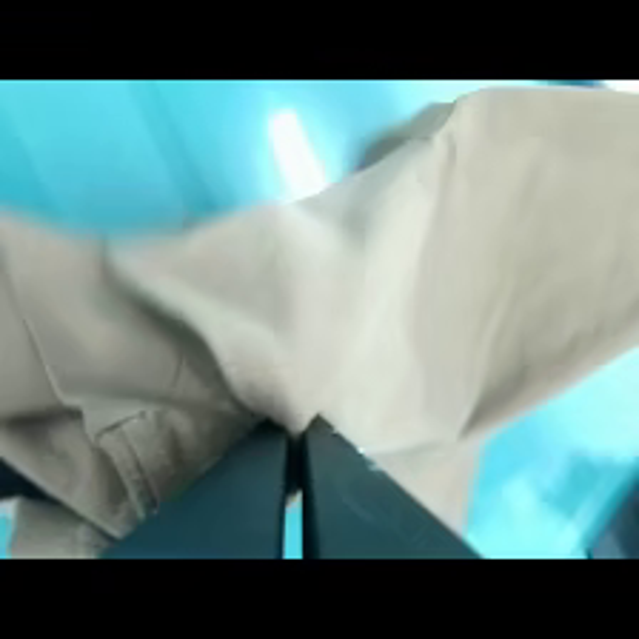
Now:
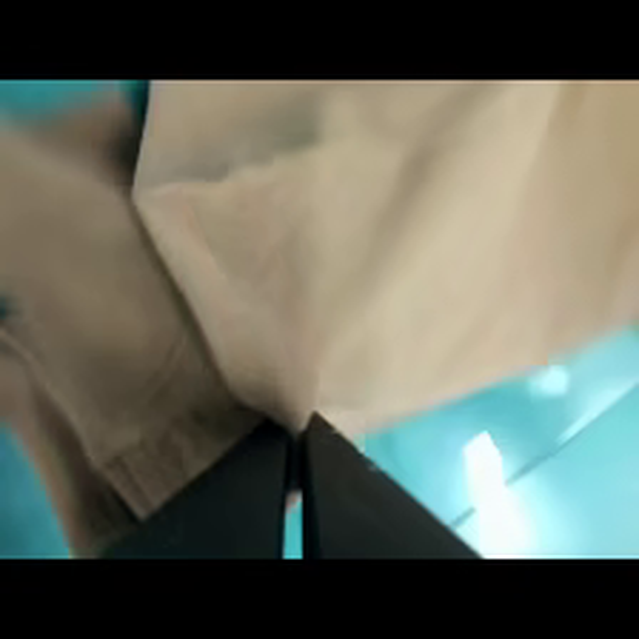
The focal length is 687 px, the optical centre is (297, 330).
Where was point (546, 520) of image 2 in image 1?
out of view
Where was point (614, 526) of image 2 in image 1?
out of view
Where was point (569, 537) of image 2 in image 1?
out of view
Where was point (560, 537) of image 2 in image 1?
out of view
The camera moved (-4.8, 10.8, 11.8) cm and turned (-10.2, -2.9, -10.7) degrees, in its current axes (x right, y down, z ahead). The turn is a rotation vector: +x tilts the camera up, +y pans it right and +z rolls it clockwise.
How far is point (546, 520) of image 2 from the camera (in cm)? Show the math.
In image 1: out of view, so can't triangulate
Estimated depth ≈ 45.5 cm
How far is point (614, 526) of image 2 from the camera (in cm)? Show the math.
In image 1: out of view, so can't triangulate
Estimated depth ≈ 49.6 cm
